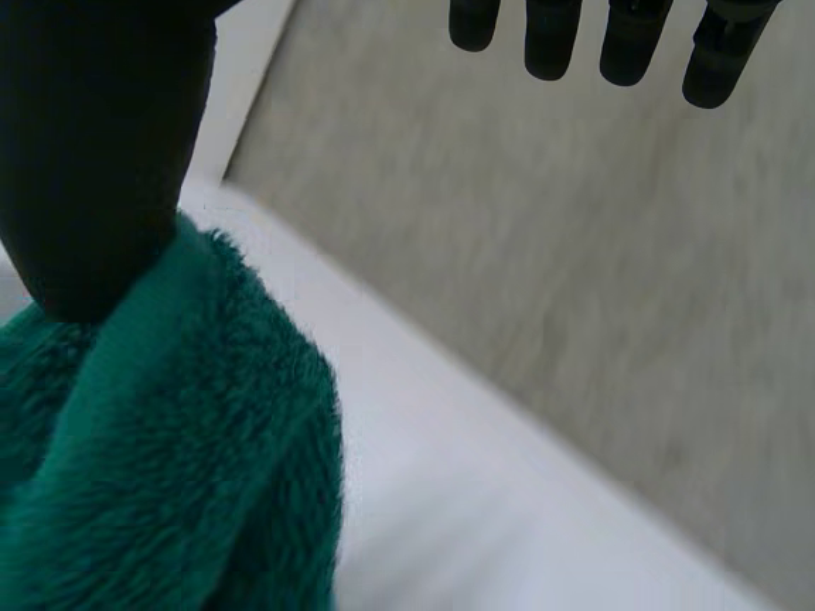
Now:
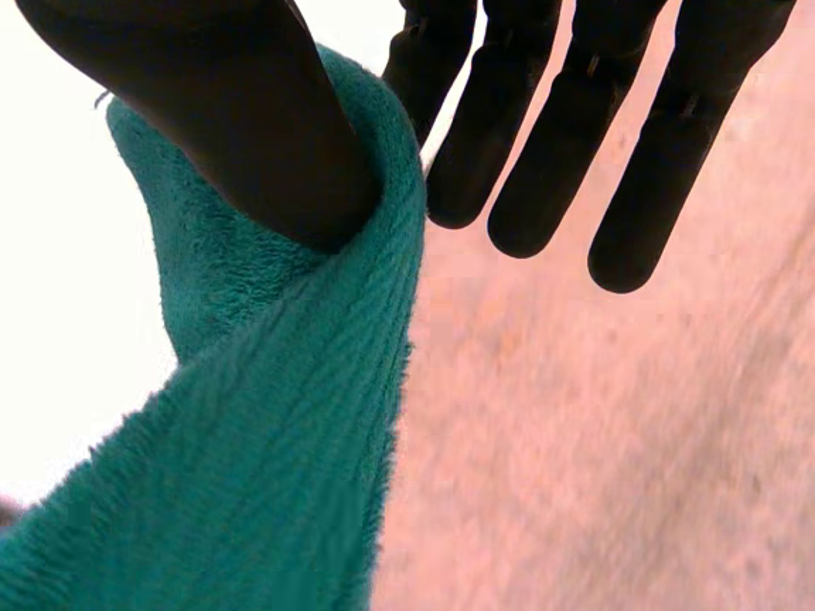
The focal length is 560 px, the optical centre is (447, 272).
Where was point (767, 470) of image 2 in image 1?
[768, 75]
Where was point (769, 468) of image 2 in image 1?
[770, 74]
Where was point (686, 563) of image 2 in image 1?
[680, 176]
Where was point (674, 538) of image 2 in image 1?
[669, 156]
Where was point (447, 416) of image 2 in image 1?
[436, 82]
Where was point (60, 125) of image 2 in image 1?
out of view
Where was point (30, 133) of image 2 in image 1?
out of view
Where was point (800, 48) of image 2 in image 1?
out of view
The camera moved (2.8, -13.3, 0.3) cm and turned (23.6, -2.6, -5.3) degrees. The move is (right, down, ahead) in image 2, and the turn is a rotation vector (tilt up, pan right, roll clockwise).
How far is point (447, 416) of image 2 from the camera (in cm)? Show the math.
Match in image 1: (436, 82)
Lens distortion: small
With the camera's turn undone = (436, 82) rotated by (-23.6, 2.6, 5.3) degrees = (468, 320)
Parallax in y = 320 - 416 = -96 px
Pixels from centre = 320 - 272 = 48 px
Depth = (focal length * move down - pixels from centre * move ahead) / parallax = (560 * (-13.3) - 48 * 0.3) / (-96) = (-7448 - 14.4) / (-96) = -7462.4 / (-96) = 77.7 cm
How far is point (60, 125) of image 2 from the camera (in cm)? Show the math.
Match in image 1: out of view, so can't triangulate
Depth by eye ~ 86.6 cm
